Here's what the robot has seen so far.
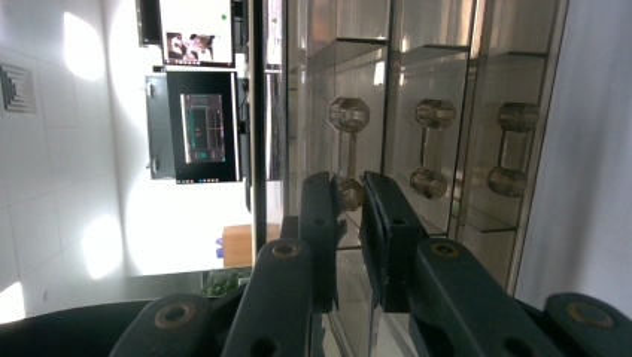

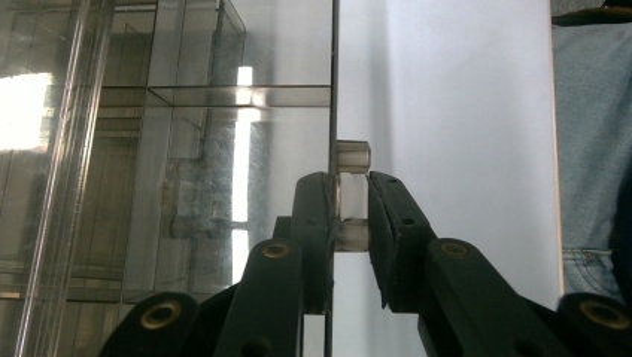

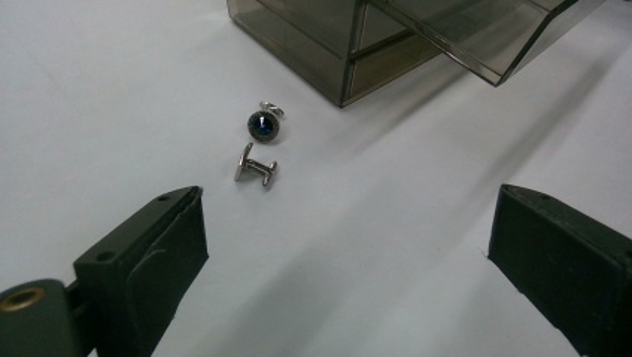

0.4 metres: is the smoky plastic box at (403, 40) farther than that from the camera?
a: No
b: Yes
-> a: No
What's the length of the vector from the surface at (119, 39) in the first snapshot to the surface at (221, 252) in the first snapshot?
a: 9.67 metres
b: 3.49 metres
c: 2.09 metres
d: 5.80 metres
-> c: 2.09 metres
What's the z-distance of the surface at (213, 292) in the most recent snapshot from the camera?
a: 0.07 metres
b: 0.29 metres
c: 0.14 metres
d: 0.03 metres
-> c: 0.14 metres
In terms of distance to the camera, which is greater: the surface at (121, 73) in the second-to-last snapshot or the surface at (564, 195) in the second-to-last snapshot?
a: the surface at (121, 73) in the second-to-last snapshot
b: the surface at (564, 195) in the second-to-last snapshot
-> b: the surface at (564, 195) in the second-to-last snapshot
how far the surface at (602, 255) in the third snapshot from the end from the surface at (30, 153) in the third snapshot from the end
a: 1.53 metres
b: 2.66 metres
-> b: 2.66 metres
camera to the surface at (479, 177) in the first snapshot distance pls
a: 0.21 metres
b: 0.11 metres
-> b: 0.11 metres
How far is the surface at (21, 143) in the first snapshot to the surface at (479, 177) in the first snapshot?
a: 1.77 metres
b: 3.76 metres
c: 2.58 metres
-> c: 2.58 metres
